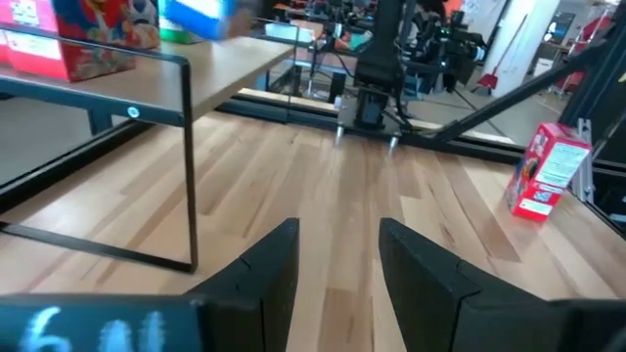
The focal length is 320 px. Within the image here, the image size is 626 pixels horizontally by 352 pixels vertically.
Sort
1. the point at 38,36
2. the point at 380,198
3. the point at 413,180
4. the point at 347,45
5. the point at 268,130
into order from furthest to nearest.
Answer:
1. the point at 347,45
2. the point at 268,130
3. the point at 413,180
4. the point at 380,198
5. the point at 38,36

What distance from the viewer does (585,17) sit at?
13.807ft

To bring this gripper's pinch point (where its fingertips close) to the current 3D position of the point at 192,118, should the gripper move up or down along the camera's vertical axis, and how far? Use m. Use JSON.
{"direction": "up", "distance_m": 0.061}

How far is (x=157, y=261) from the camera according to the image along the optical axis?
0.28m

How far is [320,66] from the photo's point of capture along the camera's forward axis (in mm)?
1601

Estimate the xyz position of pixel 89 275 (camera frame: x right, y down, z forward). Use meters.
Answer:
(-0.189, 0.081, 0.262)

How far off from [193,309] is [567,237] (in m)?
0.53

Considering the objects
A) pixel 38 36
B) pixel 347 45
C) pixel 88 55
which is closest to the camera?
pixel 38 36

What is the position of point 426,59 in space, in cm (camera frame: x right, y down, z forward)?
(62.8, -67.3, 177.6)

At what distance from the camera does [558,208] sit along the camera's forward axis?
1.620ft

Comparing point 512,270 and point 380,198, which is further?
point 380,198

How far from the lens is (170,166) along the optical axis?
42.9cm

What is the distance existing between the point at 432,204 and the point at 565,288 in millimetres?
171

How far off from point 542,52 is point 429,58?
12.924 feet

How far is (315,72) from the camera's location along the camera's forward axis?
1.60 meters

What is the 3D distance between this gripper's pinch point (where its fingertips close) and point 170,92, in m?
0.20

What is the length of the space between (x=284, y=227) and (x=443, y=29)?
6.160ft

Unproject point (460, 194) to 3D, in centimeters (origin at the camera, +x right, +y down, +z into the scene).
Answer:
(22.4, 2.4, 48.7)

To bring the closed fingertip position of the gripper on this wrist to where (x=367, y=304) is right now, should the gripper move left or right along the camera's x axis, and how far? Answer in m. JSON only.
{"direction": "right", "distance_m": 0.036}

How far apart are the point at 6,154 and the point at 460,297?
2.53 meters

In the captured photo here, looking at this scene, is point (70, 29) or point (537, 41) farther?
point (537, 41)

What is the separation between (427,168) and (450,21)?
1.41 m

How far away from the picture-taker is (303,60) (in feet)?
5.36

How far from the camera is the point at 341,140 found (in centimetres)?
60.5

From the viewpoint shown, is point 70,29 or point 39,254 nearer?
point 70,29

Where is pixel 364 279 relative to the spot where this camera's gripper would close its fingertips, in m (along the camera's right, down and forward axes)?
(0.037, 0.078, 0.196)

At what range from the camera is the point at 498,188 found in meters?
0.53
